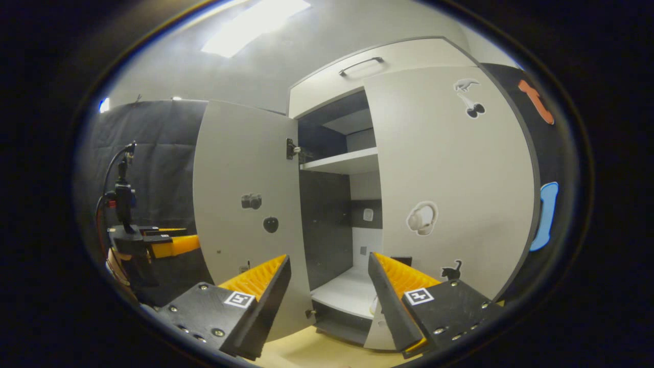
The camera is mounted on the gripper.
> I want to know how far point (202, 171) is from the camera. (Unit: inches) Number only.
9.3
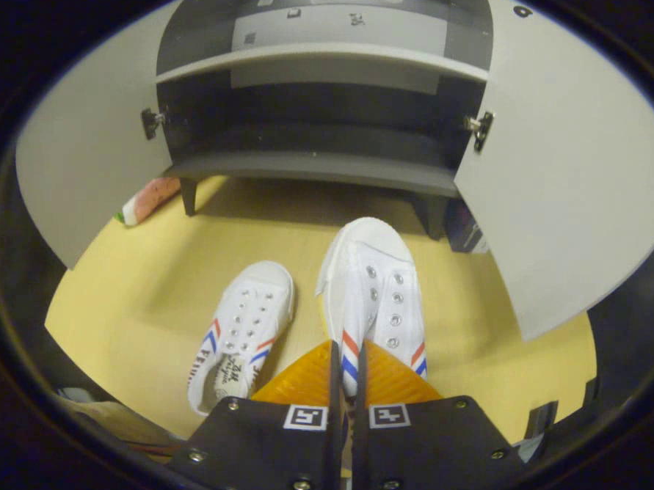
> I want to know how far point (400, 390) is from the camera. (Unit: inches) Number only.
3.3
